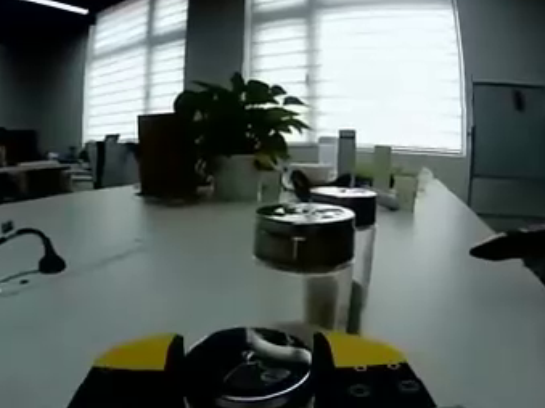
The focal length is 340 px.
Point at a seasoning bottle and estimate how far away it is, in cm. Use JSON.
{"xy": [360, 199], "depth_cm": 24.2}
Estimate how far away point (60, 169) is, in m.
2.603
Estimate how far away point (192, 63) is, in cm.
288.0
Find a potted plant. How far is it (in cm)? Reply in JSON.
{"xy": [238, 122], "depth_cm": 92.7}
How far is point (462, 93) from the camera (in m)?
1.935
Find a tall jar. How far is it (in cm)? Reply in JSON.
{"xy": [303, 238], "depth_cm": 15.9}
